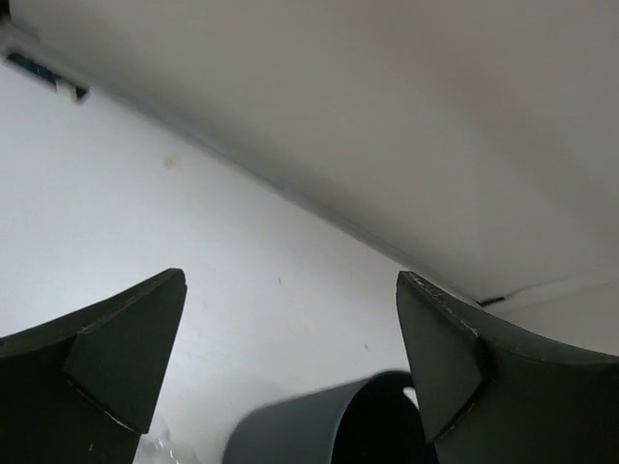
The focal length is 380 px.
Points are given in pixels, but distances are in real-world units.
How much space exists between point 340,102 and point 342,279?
1.054 ft

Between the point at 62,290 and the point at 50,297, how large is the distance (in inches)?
0.56

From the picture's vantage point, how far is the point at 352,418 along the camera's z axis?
1.577 ft

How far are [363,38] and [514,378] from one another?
1.744ft

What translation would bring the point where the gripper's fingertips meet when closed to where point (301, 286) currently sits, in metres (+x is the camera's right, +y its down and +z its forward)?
(0.004, 0.072, 0.514)

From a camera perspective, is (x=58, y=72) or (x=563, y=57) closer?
(x=563, y=57)

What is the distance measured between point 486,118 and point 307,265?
14.79 inches

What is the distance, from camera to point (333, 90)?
579 mm

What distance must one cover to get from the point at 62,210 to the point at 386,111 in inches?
19.08

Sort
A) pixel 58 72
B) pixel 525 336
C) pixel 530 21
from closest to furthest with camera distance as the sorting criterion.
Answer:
1. pixel 525 336
2. pixel 530 21
3. pixel 58 72

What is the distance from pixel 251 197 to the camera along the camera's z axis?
682 mm

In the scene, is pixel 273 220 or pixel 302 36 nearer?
pixel 302 36

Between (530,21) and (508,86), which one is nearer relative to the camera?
(530,21)

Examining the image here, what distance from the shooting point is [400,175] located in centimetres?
69.5

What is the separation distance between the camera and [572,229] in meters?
0.732

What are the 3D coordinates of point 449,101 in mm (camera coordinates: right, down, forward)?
(219, -200, 561)

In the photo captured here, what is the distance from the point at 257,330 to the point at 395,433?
0.241 meters

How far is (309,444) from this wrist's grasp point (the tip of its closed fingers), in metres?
0.245

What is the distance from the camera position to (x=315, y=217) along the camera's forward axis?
0.753m

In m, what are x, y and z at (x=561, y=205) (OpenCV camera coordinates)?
(0.474, -0.055, 0.687)

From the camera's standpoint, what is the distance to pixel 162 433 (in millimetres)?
452

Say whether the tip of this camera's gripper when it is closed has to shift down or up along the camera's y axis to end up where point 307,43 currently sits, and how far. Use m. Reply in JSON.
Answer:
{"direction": "up", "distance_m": 0.286}

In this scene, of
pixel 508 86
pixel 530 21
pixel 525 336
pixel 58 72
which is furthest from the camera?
pixel 58 72

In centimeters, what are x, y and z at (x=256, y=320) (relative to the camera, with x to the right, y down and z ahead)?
(-7.0, 13.1, 58.6)

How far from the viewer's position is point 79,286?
18.38 inches

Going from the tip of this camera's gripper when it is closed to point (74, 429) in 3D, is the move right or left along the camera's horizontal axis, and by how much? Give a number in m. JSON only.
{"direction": "left", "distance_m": 0.043}

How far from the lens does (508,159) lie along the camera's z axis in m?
0.626
